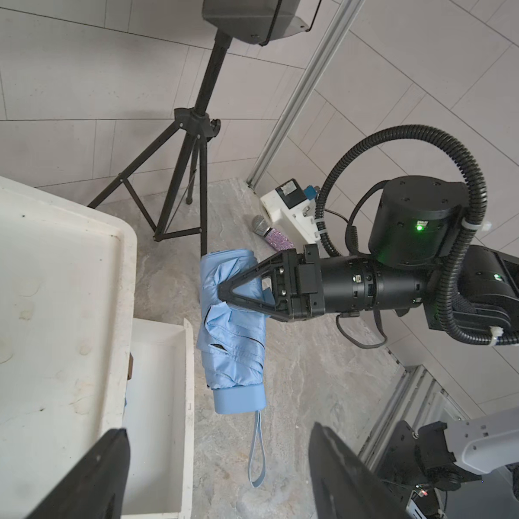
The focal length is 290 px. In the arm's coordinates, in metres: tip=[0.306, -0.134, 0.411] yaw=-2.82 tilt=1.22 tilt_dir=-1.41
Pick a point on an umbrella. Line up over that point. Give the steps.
Umbrella: pixel (234, 332)
Where the gripper would land: (134, 494)
Gap right in the picture ≈ 0.078 m
Gap up in the picture ≈ 0.134 m
Picture right, in the arm's axes = (cos(yaw), sin(yaw)) = (cos(-2.82), sin(-2.82)) = (-0.949, -0.316)
Picture up, in the arm's axes = (-sin(yaw), cos(yaw)) = (0.316, -0.949)
Move = gap right · picture right + gap up · picture up = 0.078 · (-0.949, -0.316) + 0.134 · (0.316, -0.949) = (-0.032, -0.152) m
New position = tip + move = (0.306, -0.134) + (-0.032, -0.152) = (0.274, -0.286) m
Distance to move = √((-0.032)² + (-0.152)²) = 0.155 m
Lined up before moving (within 0.02 m)? 0.155 ≥ 0.02, so no
